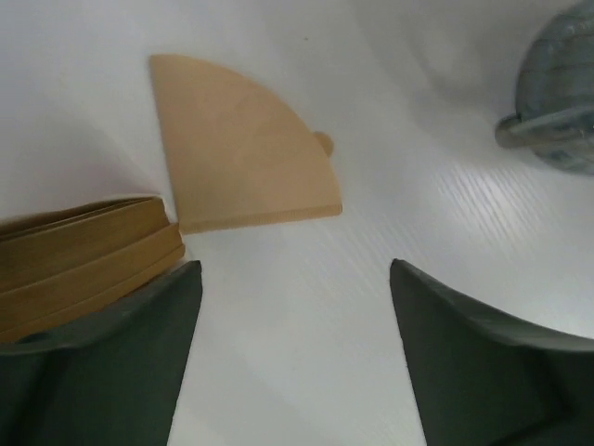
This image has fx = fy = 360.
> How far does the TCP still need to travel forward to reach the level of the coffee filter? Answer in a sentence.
Along where the gripper points, the separation between its tips and the coffee filter is 10.5 centimetres.
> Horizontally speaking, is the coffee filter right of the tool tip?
Nope
